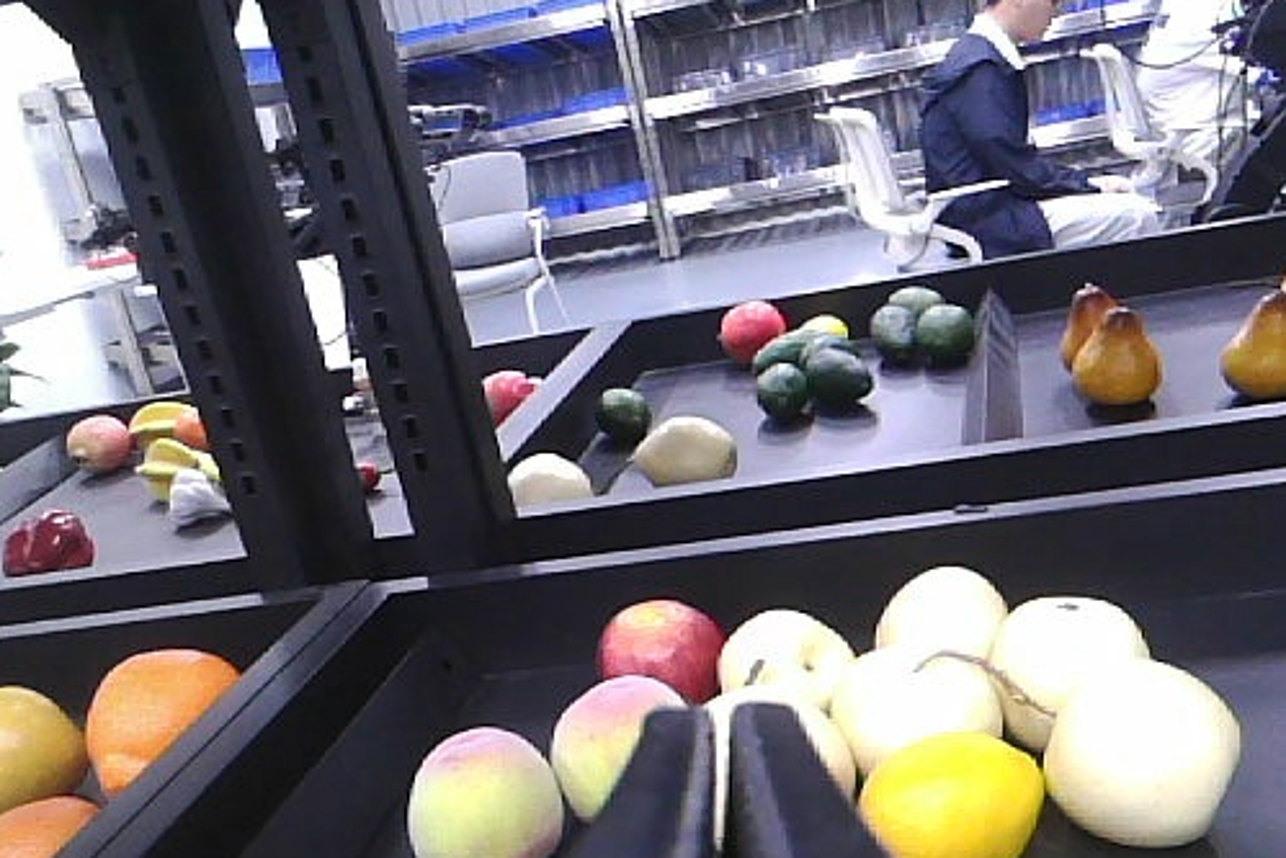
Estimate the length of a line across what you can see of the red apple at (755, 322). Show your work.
Actual size: about 7.8 cm
Opposite edges: (724, 351), (772, 307)
Apparent size = sqrt((772 - 724)^2 + (351 - 307)^2) = 65 px
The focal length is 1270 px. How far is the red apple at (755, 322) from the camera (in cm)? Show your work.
Distance = focal length * actual size / apparent size = 1270 * 7.8 / 65 = 152.4 cm
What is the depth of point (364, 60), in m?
0.821
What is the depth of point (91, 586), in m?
1.046
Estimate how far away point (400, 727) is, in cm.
80.4
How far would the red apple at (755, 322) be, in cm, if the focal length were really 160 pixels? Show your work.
Distance = focal length * actual size / apparent size = 160 * 7.8 / 65 = 19.2 cm
